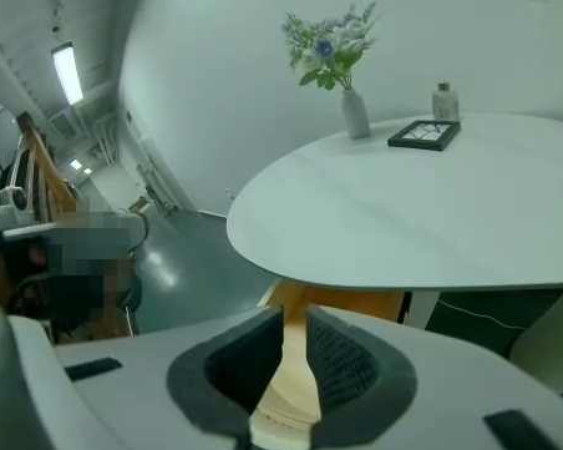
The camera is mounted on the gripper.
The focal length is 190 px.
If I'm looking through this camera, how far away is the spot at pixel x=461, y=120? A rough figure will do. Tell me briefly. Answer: Roughly 0.31 meters from the viewpoint.
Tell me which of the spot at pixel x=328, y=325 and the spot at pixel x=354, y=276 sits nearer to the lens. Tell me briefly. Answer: The spot at pixel x=328, y=325, by the look of it.
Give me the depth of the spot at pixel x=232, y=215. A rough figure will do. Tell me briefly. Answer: Looks like 0.37 meters.
